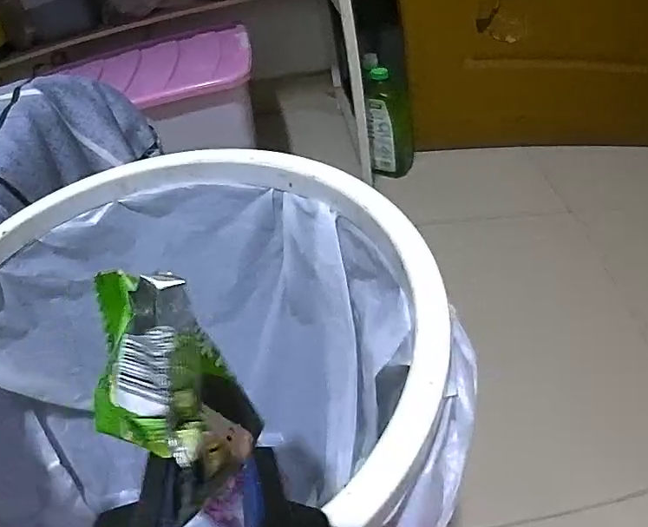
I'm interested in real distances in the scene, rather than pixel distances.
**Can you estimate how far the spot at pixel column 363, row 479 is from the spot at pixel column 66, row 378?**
Approximately 20.3 centimetres.

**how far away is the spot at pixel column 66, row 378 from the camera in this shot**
Somewhere near 26.3 centimetres.

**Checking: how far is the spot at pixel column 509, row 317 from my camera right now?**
The depth is 80.6 centimetres.

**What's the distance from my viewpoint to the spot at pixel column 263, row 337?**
The depth is 28.2 centimetres.

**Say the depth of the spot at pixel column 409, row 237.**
Its depth is about 19.7 centimetres.

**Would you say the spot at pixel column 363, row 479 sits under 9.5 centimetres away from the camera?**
nope

